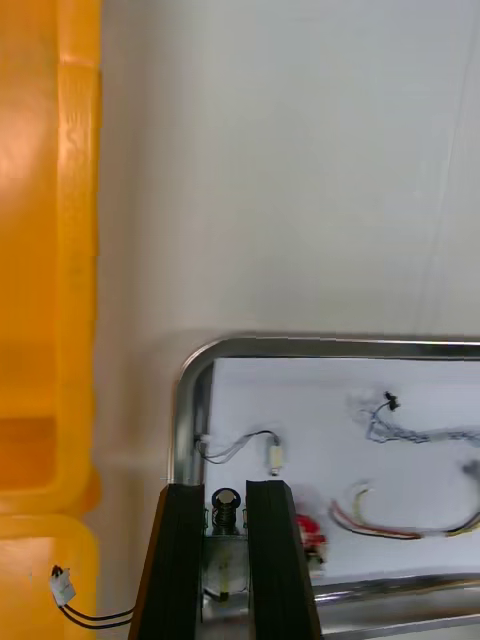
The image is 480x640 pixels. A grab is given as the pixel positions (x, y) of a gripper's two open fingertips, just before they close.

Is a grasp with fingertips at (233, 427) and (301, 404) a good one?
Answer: No

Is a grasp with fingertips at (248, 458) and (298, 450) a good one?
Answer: Yes

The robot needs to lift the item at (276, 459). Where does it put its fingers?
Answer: [[253, 459], [293, 454]]

